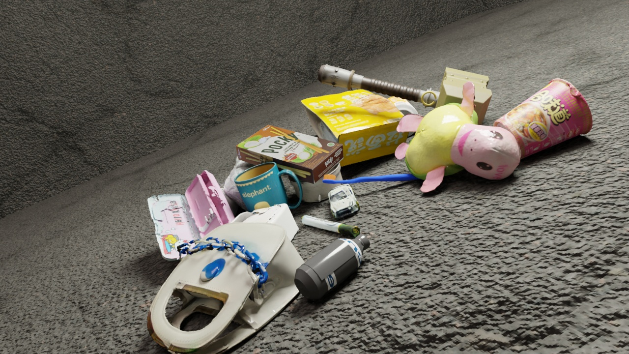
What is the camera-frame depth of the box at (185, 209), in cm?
85.6
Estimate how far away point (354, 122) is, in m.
0.939
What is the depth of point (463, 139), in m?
0.685
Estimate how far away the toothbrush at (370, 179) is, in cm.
79.6
